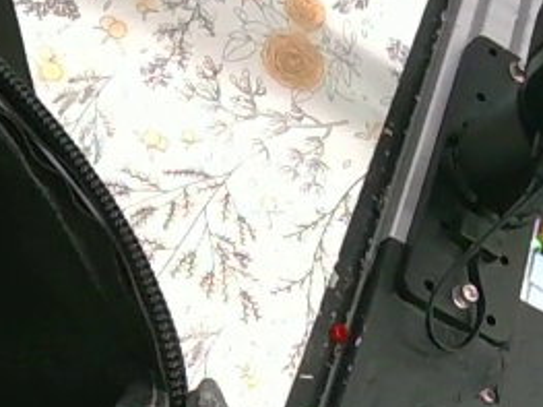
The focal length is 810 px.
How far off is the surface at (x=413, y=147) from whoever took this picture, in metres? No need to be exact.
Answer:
~0.48 metres
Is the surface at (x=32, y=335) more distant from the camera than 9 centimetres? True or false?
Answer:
true
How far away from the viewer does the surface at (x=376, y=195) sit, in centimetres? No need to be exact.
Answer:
~46 centimetres
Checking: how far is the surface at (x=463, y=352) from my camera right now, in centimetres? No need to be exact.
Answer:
~43 centimetres
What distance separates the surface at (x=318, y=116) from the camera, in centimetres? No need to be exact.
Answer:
~47 centimetres
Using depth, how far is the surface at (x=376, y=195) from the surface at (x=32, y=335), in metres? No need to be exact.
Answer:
~0.33 metres
